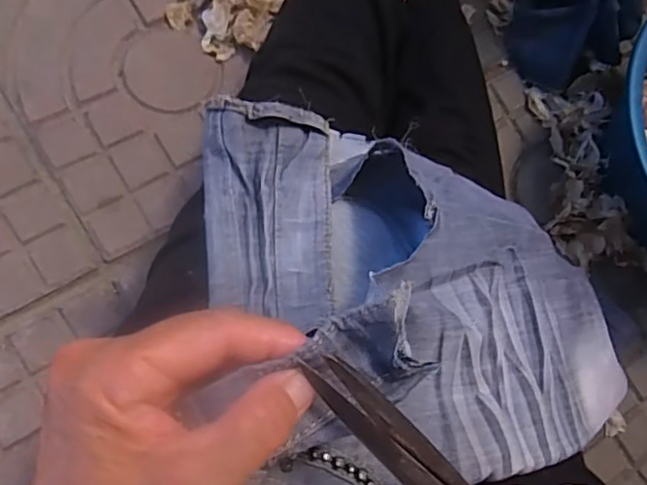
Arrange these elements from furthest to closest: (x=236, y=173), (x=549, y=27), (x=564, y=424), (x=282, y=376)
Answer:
1. (x=549, y=27)
2. (x=236, y=173)
3. (x=564, y=424)
4. (x=282, y=376)

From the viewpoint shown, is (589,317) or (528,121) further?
(528,121)

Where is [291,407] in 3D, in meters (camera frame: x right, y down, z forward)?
(-0.010, 0.058, 0.197)

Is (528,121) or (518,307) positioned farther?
(528,121)

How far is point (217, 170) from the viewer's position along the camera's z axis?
1.257 ft

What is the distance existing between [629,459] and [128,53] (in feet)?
2.238

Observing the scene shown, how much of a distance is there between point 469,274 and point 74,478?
0.753 feet

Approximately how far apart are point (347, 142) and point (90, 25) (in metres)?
0.382

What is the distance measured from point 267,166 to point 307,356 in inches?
8.20

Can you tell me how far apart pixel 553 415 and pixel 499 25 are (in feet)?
1.681

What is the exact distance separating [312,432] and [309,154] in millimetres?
224

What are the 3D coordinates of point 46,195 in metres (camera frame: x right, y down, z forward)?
(-0.265, -0.042, 0.620)

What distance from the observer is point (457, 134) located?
48.2cm

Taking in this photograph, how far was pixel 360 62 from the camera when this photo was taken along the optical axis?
0.483 meters

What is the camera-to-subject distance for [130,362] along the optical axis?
0.183m

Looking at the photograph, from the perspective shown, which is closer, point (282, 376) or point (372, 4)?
point (282, 376)

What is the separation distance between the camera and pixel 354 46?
48.2cm

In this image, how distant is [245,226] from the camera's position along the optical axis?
0.381 m

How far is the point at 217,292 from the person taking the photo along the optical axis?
371 millimetres

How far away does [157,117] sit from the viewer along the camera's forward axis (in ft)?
2.102

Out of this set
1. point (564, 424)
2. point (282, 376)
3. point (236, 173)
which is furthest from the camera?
point (236, 173)

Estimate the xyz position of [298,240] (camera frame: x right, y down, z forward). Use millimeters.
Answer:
(-14, 0, 384)

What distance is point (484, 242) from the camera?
1.120 ft
